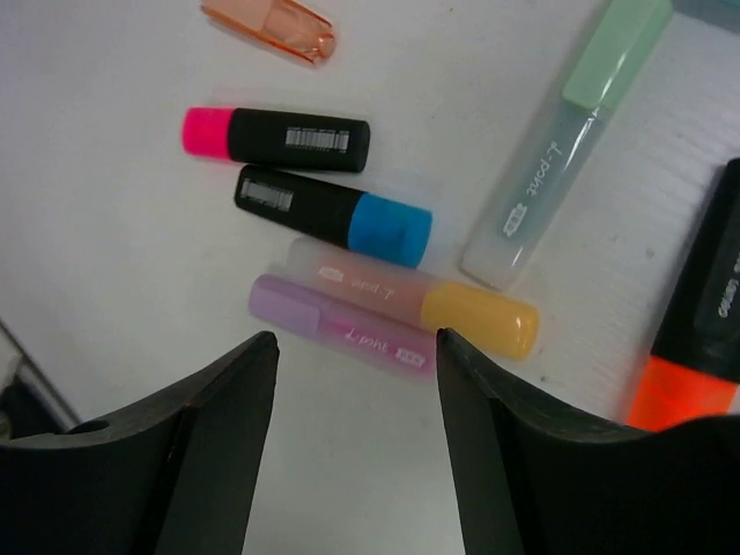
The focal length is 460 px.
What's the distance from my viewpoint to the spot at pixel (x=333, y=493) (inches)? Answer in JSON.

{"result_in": 9.0}

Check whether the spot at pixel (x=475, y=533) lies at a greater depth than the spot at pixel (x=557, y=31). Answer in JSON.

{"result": false}

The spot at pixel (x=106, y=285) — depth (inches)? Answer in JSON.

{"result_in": 11.7}

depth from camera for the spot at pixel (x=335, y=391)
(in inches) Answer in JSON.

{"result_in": 8.9}

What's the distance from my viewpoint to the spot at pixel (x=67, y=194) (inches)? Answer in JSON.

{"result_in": 12.3}

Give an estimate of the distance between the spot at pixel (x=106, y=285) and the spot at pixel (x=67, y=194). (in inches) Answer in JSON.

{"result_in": 2.9}

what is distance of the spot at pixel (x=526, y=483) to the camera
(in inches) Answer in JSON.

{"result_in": 2.5}

